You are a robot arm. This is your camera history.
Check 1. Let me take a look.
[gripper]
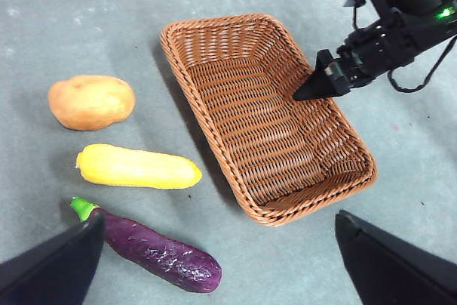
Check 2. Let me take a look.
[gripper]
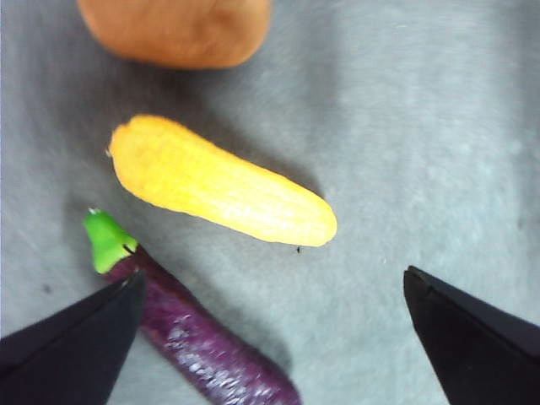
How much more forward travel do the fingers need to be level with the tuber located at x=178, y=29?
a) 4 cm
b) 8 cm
b) 8 cm
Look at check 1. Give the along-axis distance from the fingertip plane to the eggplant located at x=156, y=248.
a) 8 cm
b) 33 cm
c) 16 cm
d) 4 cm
c) 16 cm
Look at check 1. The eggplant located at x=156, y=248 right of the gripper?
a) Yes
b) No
b) No
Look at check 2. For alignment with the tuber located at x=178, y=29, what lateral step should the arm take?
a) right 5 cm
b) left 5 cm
b) left 5 cm
